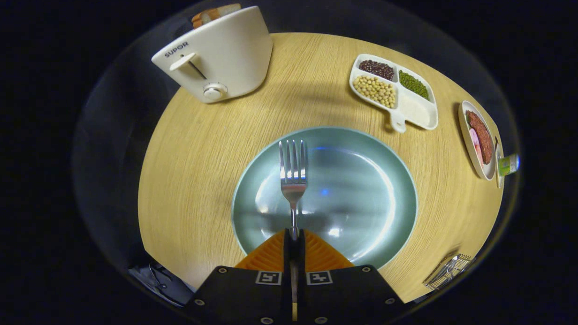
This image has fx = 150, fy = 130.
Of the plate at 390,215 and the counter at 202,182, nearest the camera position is the plate.
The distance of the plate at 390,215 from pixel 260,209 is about 151 mm.
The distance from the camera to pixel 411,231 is 112 mm.
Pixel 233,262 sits 159 mm from the camera.
